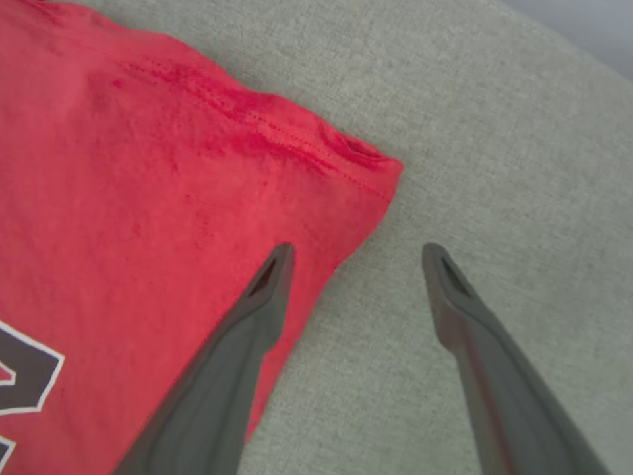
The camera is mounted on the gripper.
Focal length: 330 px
Would you say the spot at pixel (308, 388) sits under 7 centimetres away from the camera?
[A] No [B] Yes
A
Is the spot at pixel (266, 405) nearer the camera than the spot at pixel (464, 341), or is it the reverse?
[A] the spot at pixel (266, 405) [B] the spot at pixel (464, 341)
B
What distance separates the spot at pixel (392, 353) from the camera?
[A] 14.7 centimetres [B] 9.5 centimetres [C] 22.8 centimetres
A
Does the spot at pixel (293, 377) lie beyond 30 centimetres of the camera?
[A] Yes [B] No
B
Would you say the spot at pixel (590, 263) sits under 31 centimetres away from the camera?
[A] Yes [B] No
A
is the spot at pixel (281, 121) further away than 20 centimetres from cam
[A] No [B] Yes
A
